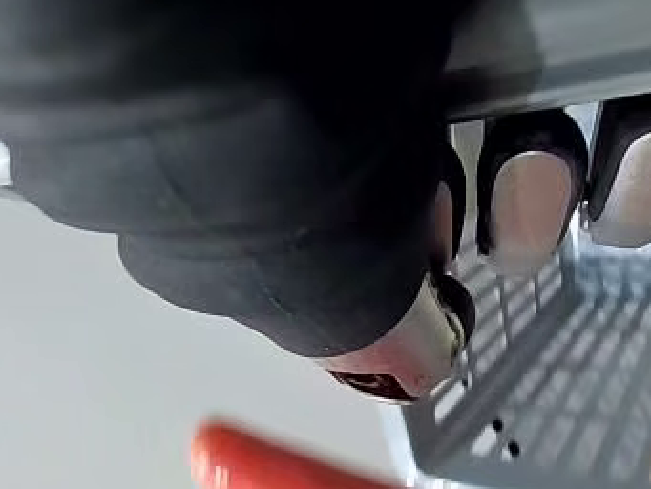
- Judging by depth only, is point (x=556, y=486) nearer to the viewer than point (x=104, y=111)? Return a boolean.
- false
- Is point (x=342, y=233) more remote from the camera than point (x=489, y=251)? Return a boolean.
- false
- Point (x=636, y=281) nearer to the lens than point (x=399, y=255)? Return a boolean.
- false
